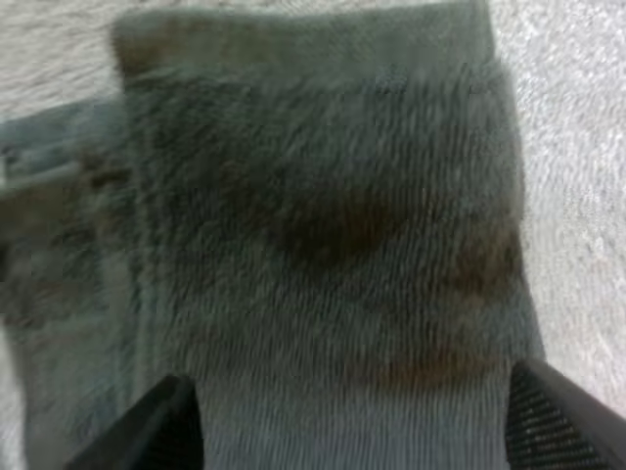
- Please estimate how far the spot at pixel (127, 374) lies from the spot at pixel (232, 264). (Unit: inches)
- 2.1 inches
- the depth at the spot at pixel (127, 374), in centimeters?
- 18.3 centimeters
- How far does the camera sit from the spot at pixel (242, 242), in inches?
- 6.2 inches
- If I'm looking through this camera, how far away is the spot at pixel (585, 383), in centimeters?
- 20.5 centimeters
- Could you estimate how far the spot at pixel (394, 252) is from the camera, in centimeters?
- 14.8 centimeters
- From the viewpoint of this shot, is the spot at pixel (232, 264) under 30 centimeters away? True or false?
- true
